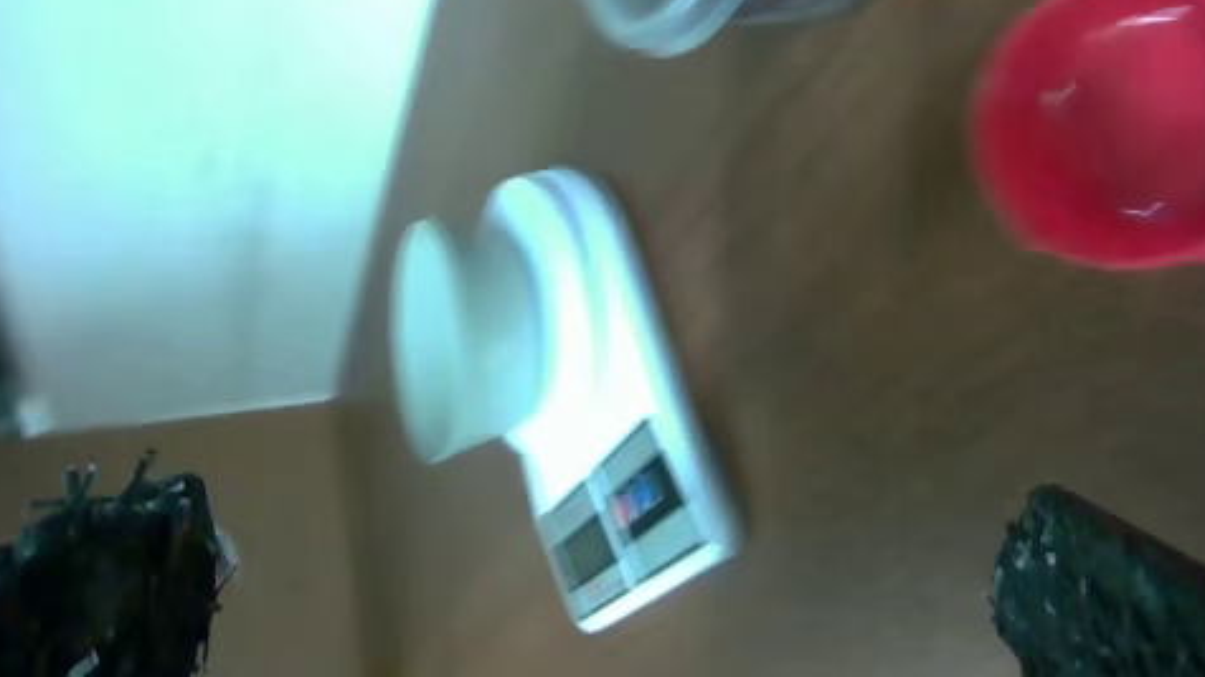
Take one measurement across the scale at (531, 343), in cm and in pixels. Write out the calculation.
True span ≈ 19.9 cm
Edges: (479, 226), (625, 616)
Span in the image = √((625 − 479)² + (616 − 226)²) = 416 px
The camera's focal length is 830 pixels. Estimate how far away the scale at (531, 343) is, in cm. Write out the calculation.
Depth = focal length × true span ÷ span in the image = 830 × 19.9 ÷ 416 = 39.7 cm
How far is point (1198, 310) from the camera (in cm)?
17.6
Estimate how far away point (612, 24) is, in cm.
25.2
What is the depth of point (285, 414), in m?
1.191
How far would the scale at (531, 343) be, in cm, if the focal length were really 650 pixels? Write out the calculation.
Depth = focal length × true span ÷ span in the image = 650 × 19.9 ÷ 416 = 31.1 cm
